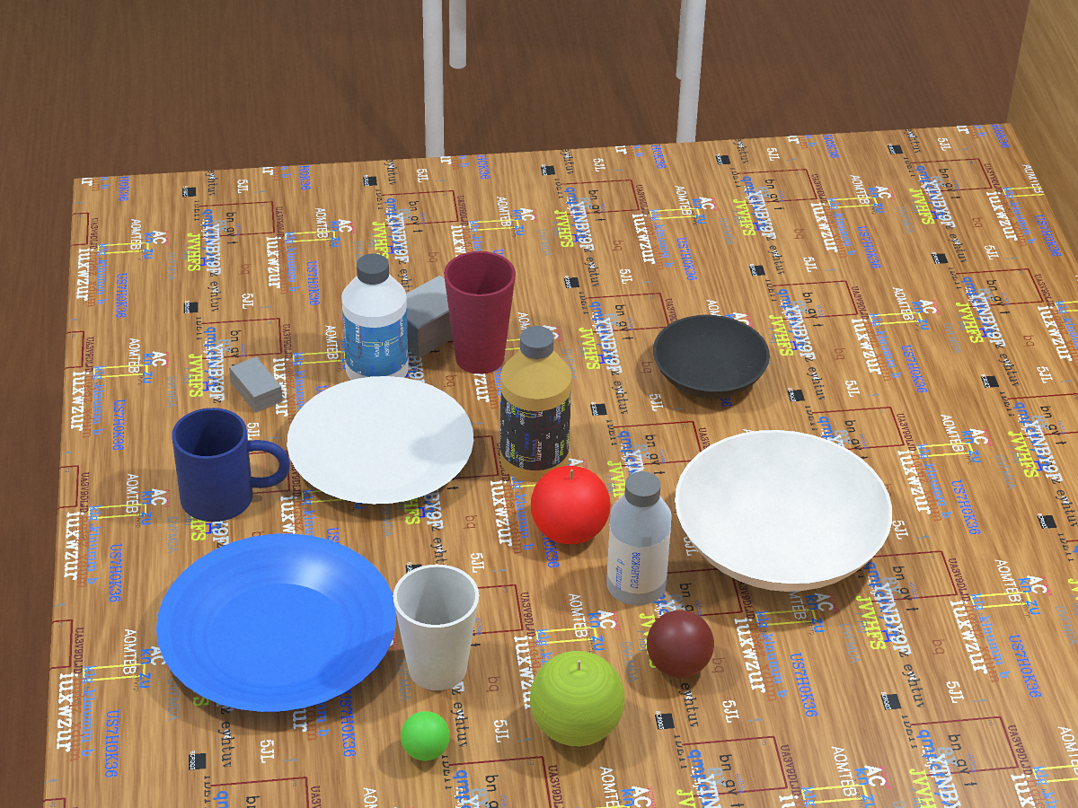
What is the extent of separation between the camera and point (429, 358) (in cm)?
218.6

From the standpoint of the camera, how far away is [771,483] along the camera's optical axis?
2.05 m

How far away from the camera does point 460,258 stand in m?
2.13

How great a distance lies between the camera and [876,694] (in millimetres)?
1880

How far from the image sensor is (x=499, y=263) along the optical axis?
2139 mm

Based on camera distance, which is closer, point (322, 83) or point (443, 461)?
point (443, 461)

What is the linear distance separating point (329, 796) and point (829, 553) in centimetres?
50.6

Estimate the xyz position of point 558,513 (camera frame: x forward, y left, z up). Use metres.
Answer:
(1.961, -0.017, -0.096)

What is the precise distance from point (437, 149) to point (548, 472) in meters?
1.48

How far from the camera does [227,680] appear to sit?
73.56 inches

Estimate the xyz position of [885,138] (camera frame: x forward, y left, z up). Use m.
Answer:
(2.471, -0.382, 0.293)

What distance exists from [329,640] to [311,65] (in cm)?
200.4

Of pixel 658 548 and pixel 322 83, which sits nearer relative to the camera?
pixel 658 548

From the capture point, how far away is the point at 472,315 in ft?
6.93

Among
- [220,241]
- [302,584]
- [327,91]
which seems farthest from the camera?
[327,91]

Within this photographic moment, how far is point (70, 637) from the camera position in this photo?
191.1 cm

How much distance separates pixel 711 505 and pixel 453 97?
179.4 centimetres

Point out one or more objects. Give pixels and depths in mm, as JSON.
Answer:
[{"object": "plate", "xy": [380, 440], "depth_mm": 2093}]
